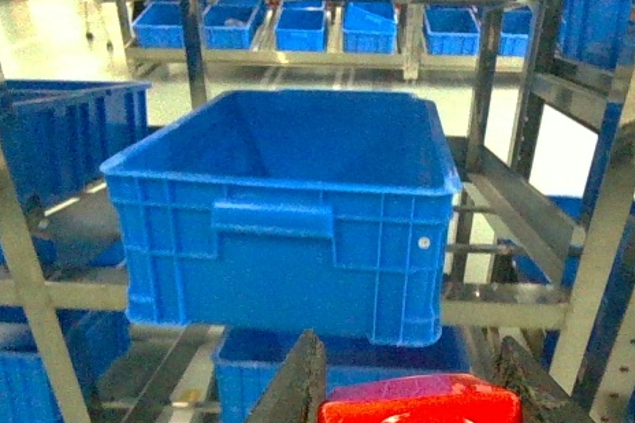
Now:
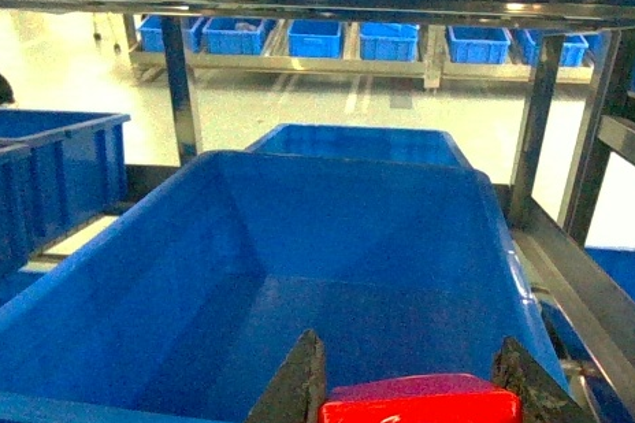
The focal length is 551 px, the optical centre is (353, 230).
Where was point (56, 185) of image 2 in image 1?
[99, 133]
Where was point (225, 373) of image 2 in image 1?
hidden
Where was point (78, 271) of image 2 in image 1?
[164, 137]
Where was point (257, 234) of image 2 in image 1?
[266, 154]
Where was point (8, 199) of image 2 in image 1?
[71, 135]
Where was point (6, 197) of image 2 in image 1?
[70, 133]
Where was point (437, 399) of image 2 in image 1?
on the gripper
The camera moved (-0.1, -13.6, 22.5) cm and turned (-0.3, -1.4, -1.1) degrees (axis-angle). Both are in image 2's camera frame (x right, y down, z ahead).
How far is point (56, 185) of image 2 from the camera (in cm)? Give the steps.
Same point in image 1: (99, 133)
Lens distortion: small
With the camera's turn undone = (99, 133) rotated by (0.3, 1.4, 1.1) degrees = (117, 126)
Parallax in x = 117 - 56 = 61 px
Pixels from centre = 117 - 353 = -236 px
Depth = (focal length * move right - pixels from centre * move ahead) / parallax = (551 * (-0.1) - (-236) * 22.5) / 61 = (-55.1 - (-5310)) / 61 = 5254.9 / 61 = 86.1 cm
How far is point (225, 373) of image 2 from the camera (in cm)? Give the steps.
Same point in image 1: hidden, so can't triangulate
Depth ≈ 52.6 cm
